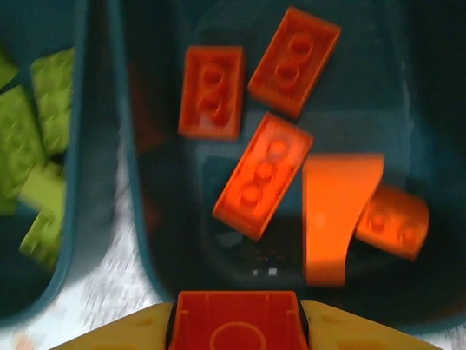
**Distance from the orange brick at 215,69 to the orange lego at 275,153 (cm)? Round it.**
6 cm.

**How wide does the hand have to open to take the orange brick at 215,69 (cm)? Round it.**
3 cm.

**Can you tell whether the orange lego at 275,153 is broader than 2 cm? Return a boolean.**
True

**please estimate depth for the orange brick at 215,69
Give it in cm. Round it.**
19 cm.

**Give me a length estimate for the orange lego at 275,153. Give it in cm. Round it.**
7 cm.

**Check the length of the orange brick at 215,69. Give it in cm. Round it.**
5 cm.

